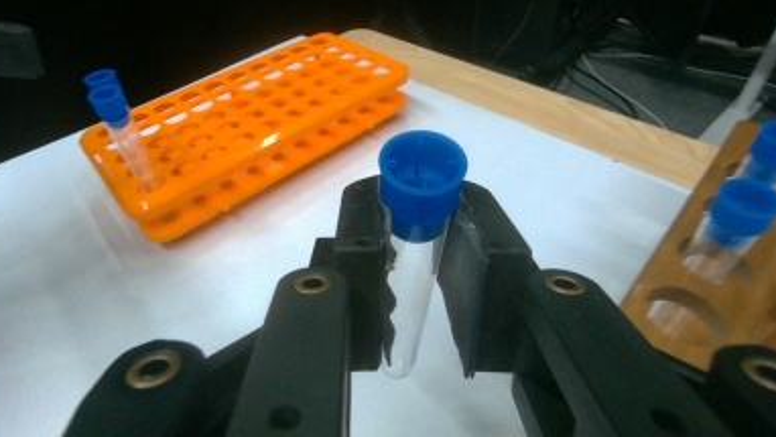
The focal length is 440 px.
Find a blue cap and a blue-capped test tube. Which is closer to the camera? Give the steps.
Blue cap: pixel (421, 157), depth ≈ 7.3 cm
Blue-capped test tube: pixel (108, 100), depth ≈ 23.1 cm
Comparison: 7.3 < 23.1
Answer: blue cap
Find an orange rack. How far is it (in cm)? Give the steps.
Position in the image: (254, 120)
Edge pixels: (112, 193), (384, 57)
Span in pixels = √((384 - 112)² + (193 - 57)²) = 304 px
True span ≈ 23.8 cm
Depth = focal length × true span / span in pixels = 440 × 23.8 / 304 = 34.4 cm
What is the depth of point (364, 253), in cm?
7.1
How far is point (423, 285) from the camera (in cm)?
8.8
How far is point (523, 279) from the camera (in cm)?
7.0
